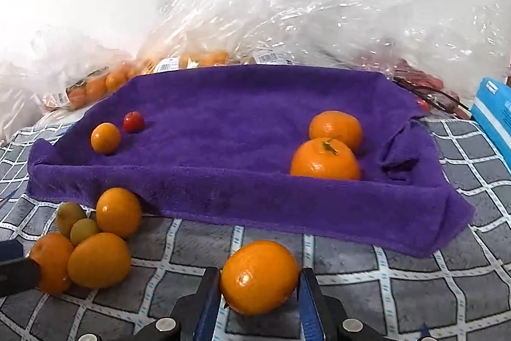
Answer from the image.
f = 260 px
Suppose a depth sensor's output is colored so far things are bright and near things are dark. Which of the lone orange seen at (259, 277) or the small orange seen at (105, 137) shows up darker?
The lone orange.

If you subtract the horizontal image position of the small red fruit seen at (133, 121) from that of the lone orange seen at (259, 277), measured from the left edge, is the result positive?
Yes.

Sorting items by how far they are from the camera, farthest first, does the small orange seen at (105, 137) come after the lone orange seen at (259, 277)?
No.

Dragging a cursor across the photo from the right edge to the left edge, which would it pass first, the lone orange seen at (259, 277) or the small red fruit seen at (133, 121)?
The lone orange.

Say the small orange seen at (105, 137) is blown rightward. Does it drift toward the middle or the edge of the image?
The middle.

